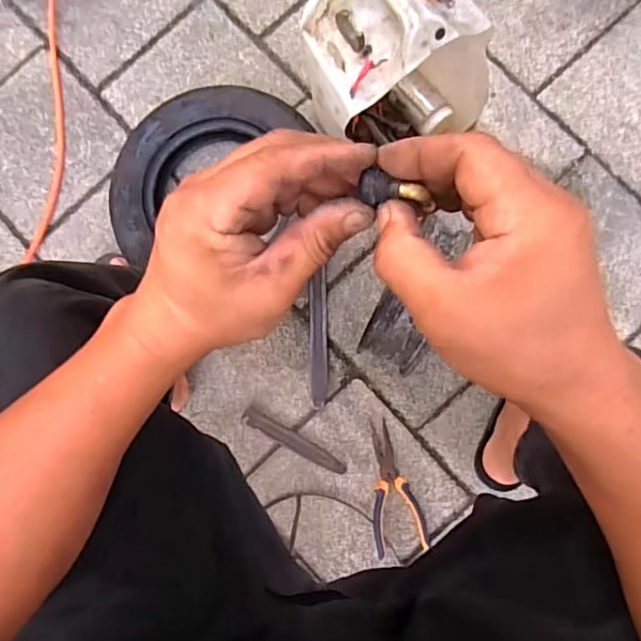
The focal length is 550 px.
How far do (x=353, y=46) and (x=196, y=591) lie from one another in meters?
0.558

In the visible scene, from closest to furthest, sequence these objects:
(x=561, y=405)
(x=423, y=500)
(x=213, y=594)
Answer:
(x=561, y=405), (x=213, y=594), (x=423, y=500)

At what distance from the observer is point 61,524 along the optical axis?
0.312 m

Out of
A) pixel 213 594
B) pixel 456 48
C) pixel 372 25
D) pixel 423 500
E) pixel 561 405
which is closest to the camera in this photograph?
pixel 561 405

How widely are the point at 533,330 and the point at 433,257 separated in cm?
5.3

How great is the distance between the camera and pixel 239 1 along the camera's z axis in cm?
88.2

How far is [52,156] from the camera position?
2.864 feet

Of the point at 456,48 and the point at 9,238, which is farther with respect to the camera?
the point at 9,238

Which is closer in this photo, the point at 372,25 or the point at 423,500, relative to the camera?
the point at 372,25

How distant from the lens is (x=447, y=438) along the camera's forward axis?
848mm

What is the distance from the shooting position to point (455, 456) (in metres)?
0.847

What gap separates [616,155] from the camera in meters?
0.852

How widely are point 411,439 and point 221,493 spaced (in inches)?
16.77

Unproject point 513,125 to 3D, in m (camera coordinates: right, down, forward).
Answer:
(0.303, -0.306, 0.858)

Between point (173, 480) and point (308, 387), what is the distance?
16.50 inches

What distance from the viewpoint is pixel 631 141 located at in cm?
85.2

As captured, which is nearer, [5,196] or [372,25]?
[372,25]

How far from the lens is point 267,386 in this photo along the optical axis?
2.799 feet

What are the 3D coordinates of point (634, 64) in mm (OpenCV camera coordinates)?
(490, -400, 853)

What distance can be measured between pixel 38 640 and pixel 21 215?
0.692 meters

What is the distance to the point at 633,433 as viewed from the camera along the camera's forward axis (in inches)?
9.66

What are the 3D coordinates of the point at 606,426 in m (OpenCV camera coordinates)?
(0.124, 0.046, 0.244)

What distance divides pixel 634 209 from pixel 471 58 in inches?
14.39
